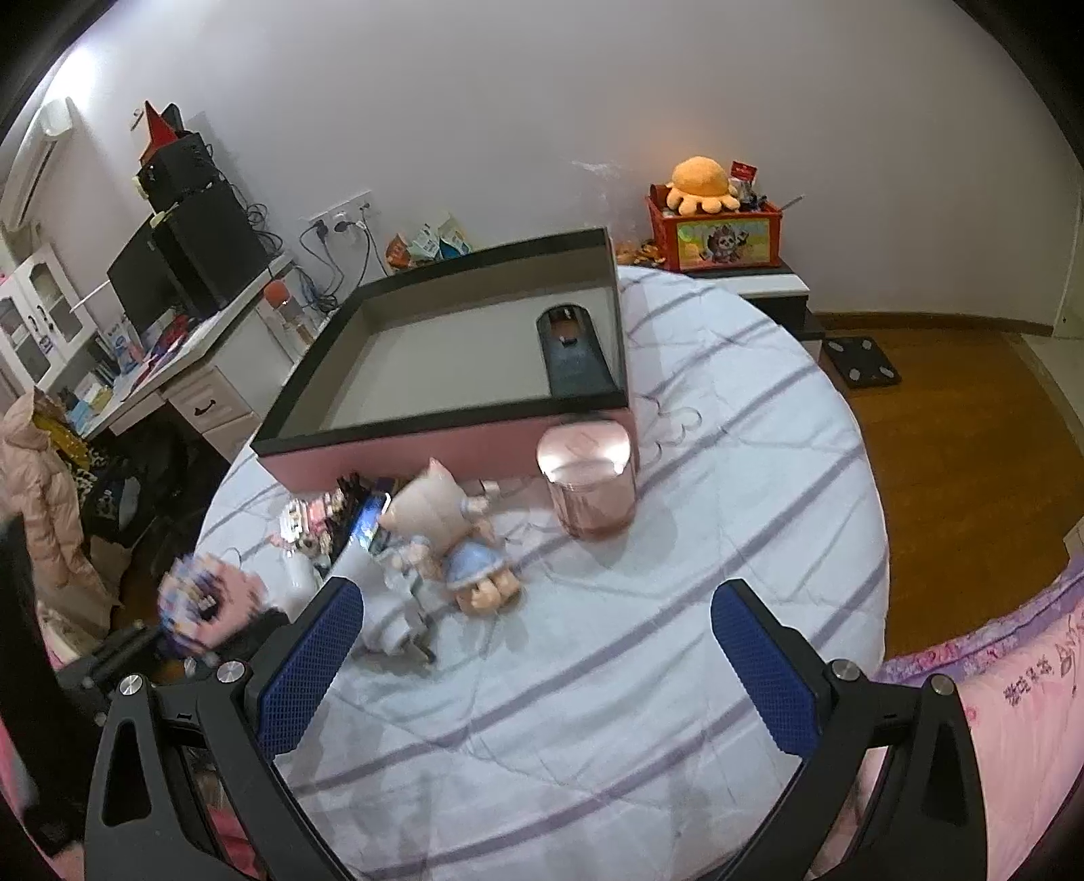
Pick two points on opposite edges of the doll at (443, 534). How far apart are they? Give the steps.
Actual size ≈ 7.9 cm
Opposite edges: (394, 497), (517, 591)
Size in the image = √((517 − 394)² + (591 − 497)²) = 155 px
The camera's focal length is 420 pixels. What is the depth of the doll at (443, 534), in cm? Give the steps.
Depth = focal length × actual size / size in the image = 420 × 7.9 / 155 = 21.4 cm
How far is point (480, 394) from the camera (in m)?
0.32
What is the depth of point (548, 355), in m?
0.31
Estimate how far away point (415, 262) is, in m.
1.08
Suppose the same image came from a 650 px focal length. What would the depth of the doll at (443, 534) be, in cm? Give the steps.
Depth = focal length × actual size / size in the image = 650 × 7.9 / 155 = 33.1 cm
